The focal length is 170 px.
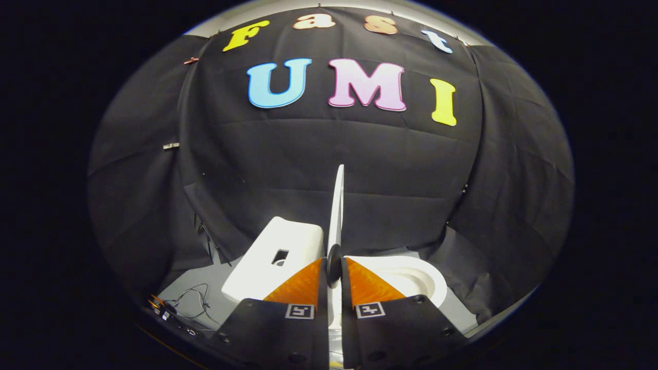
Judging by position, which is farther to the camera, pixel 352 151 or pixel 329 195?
pixel 329 195

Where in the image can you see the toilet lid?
(336, 205)

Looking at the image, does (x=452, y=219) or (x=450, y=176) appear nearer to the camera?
(x=450, y=176)

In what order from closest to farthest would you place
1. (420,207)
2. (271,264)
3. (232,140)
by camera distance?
(271,264) → (232,140) → (420,207)

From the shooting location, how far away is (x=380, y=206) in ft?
3.089

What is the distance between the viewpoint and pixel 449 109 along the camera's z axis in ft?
2.091

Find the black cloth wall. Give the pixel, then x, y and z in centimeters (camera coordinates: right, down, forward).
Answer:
(401,169), at (35.9, -10.8, 82.8)

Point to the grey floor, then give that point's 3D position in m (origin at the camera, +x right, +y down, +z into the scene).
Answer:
(216, 288), at (-0.867, 0.851, 0.732)

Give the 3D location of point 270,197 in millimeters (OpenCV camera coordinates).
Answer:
(-378, 70, 943)

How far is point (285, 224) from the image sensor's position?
574mm

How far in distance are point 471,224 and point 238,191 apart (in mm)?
1565

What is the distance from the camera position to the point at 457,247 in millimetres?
883

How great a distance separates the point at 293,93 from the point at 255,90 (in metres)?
0.225

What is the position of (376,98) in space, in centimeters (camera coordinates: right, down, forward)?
(20.6, -49.0, 67.0)

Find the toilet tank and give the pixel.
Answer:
(275, 257)

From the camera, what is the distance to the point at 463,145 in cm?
72.0

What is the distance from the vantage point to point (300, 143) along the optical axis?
2.594ft

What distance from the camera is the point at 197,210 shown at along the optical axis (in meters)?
0.834

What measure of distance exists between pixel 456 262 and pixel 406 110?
4.048 ft

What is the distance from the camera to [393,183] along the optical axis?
867 mm

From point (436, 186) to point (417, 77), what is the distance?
2.394 feet

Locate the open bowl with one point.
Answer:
[411, 280]
